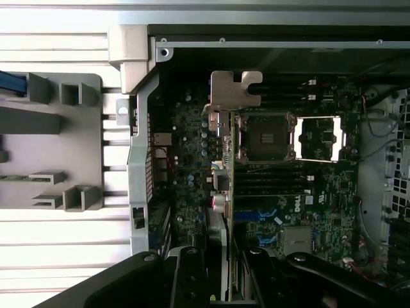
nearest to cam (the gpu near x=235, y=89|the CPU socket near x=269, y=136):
The gpu.
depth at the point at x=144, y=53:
21.2 cm.
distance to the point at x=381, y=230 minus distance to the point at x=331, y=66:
9.2 cm.
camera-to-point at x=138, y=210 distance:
22.8 cm.
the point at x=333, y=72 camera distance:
35.4 cm.
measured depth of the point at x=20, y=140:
37.8 cm.
